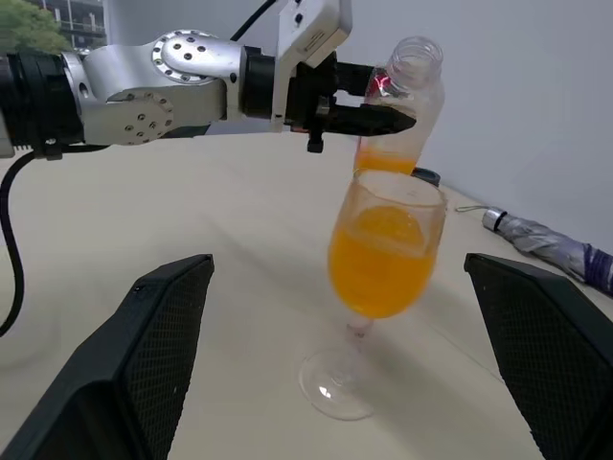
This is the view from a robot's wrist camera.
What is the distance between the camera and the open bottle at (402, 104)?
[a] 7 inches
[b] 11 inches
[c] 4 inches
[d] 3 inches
[b] 11 inches
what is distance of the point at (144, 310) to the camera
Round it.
3 inches
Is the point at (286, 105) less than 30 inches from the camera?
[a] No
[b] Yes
[b] Yes
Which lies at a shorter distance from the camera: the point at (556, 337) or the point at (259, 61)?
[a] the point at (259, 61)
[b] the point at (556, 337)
[b] the point at (556, 337)
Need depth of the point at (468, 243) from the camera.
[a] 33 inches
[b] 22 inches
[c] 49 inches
[b] 22 inches
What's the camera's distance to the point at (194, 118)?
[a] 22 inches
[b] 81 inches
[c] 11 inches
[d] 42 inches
[c] 11 inches
